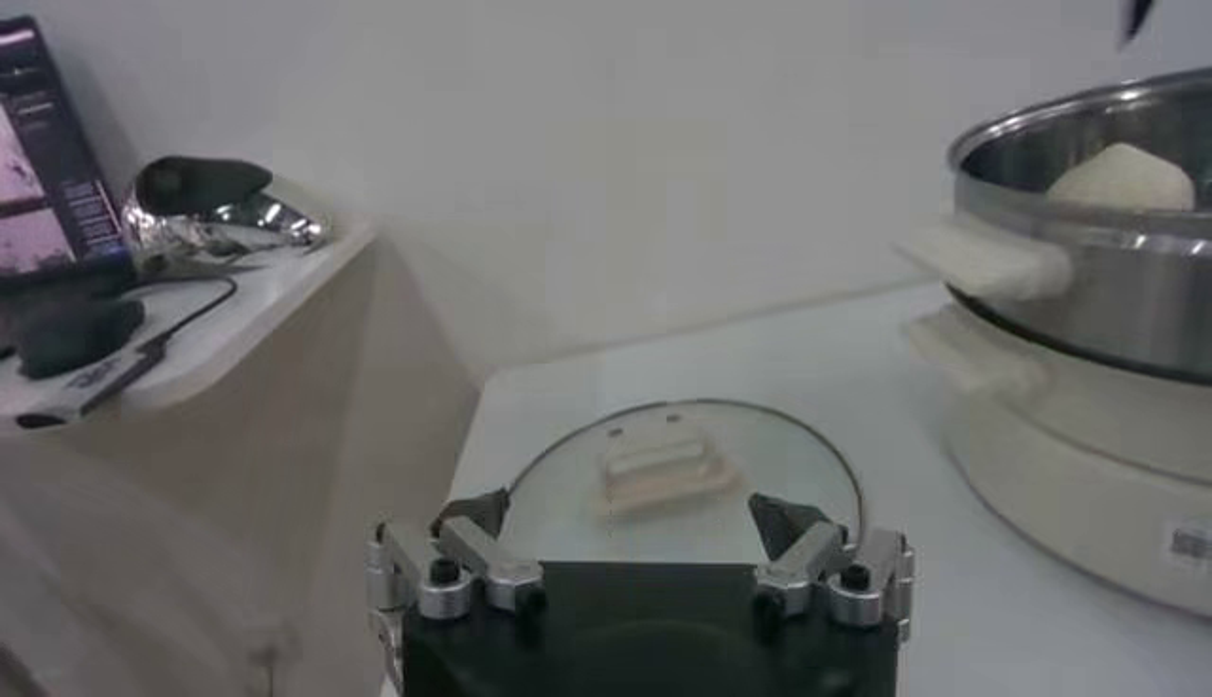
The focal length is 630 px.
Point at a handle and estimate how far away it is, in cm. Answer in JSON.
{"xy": [998, 264], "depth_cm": 29.5}
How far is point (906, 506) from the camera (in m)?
0.431
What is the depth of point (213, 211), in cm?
59.4
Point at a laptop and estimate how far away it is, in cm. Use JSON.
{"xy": [65, 260], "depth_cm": 65.8}
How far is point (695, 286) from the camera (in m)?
0.710
